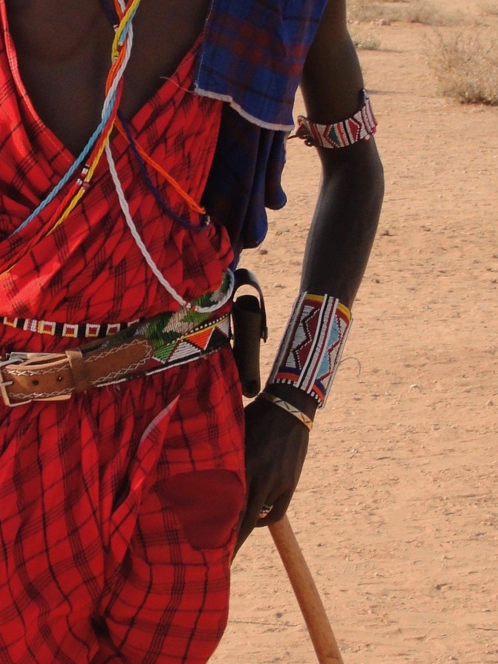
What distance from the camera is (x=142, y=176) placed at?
1.94 metres

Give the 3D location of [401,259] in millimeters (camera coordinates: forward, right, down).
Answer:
(7604, 737, -355)

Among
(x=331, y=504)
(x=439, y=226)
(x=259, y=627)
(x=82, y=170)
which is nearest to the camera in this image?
(x=82, y=170)

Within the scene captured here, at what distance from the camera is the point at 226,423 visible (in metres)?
2.13

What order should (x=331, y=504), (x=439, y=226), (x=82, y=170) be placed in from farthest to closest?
(x=439, y=226) → (x=331, y=504) → (x=82, y=170)

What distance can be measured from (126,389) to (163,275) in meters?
0.17

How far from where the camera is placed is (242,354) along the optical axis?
230 cm

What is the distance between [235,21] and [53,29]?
241 mm

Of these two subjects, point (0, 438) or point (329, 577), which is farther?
point (329, 577)

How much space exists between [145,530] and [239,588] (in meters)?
2.32

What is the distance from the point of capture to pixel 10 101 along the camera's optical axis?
184 centimetres

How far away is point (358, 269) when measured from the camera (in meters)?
2.43

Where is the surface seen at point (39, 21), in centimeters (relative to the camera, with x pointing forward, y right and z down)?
(189, -26, -38)

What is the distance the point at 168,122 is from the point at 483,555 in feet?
9.42

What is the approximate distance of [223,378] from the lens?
2.16 metres

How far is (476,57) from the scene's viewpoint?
13106 mm

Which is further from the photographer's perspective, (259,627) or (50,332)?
(259,627)

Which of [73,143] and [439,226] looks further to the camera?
[439,226]

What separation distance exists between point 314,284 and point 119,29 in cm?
62

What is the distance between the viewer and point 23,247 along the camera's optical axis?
188cm

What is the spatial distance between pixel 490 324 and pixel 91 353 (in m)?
4.84

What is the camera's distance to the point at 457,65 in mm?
12809

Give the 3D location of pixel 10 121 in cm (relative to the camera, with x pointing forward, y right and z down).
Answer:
(185, -29, -25)
